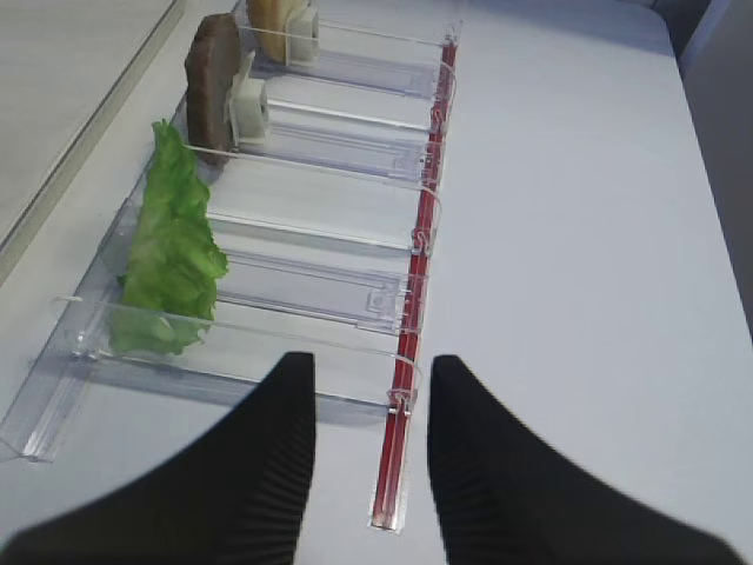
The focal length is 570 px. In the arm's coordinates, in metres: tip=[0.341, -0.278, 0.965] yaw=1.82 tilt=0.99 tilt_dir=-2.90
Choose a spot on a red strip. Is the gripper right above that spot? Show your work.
Red strip: at (412, 341)
Going straight down, the gripper lands at: (369, 535)
Error right in the picture ≈ 0.023 m
Error up in the picture ≈ 0.099 m
Picture right, in the arm's axes = (cos(yaw), sin(yaw)) = (cos(1.82), sin(1.82)) = (-0.247, 0.969)
Picture up, in the arm's axes = (-sin(yaw), cos(yaw)) = (-0.969, -0.247)
Move = error right * picture right + error up * picture up = 0.023 * (-0.247, 0.969) + 0.099 * (-0.969, -0.247) = (-0.102, -0.002) m
Goal = tip + move = (0.341, -0.278) + (-0.102, -0.002) = (0.239, -0.280) m
Length of the move = sqrt((-0.102)^2 + (-0.002)^2) = 0.102 m
Lined up (within 0.02 m)? 0.102 >= 0.02, so no
